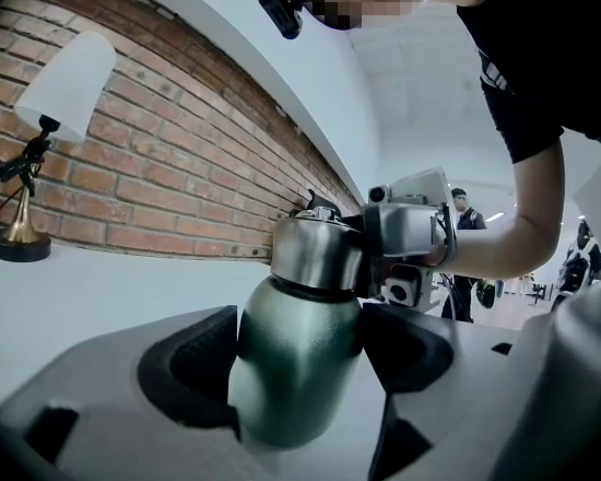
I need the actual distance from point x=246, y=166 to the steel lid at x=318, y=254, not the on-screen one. around 59.7cm
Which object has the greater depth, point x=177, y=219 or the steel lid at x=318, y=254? point x=177, y=219
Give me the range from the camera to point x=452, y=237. around 11.2cm
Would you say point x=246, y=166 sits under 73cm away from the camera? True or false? true
